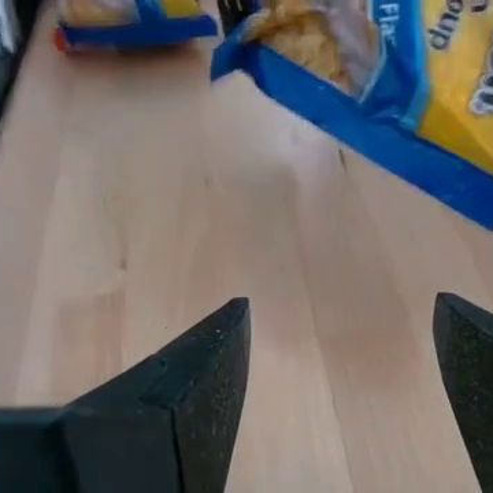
In the end effector frame, the vertical misalignment between the approach axis and the packet at (x=403, y=73) is 58 mm up.
Seen from the wrist camera, the packet at (x=403, y=73) is offset from the fingertips by 23 mm right.
Counting only the direction the gripper points, the packet at (x=403, y=73) is ahead of the jaw tips by 58 mm.
